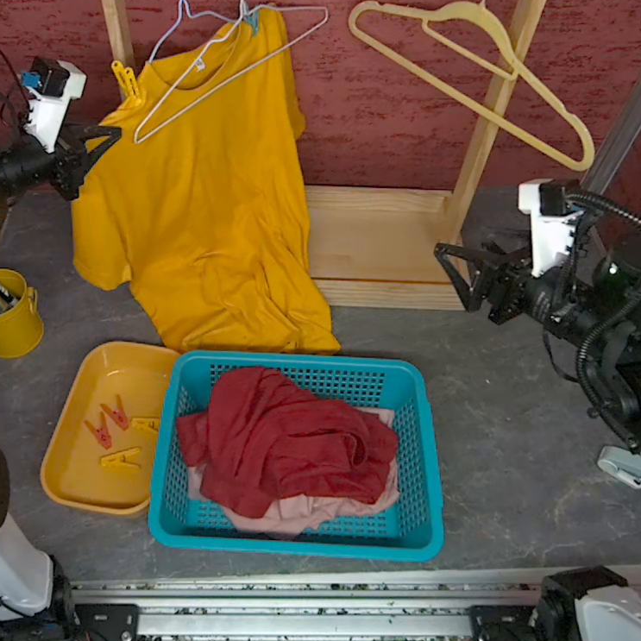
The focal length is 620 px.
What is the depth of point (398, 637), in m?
0.770
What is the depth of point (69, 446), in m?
0.894
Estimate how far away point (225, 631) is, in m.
0.767
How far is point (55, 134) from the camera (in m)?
0.664
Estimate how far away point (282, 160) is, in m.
1.021
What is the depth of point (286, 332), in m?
1.011
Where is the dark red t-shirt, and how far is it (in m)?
(261, 444), 0.765 m
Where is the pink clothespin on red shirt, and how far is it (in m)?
(120, 416), 0.924 m
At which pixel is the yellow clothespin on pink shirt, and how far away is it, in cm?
(119, 457), 88.5 cm
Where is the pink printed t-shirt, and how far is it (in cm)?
(298, 515), 80.3 cm
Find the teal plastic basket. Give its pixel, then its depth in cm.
(402, 529), 82.5 cm
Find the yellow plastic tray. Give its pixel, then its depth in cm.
(100, 458), 88.1 cm
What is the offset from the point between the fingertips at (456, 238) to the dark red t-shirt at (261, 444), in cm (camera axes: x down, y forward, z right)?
25.1, 6.8, -21.8
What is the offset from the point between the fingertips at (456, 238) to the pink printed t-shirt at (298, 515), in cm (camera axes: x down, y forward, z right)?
35.3, 10.6, -17.0
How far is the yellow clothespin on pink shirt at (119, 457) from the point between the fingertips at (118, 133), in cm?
45.4
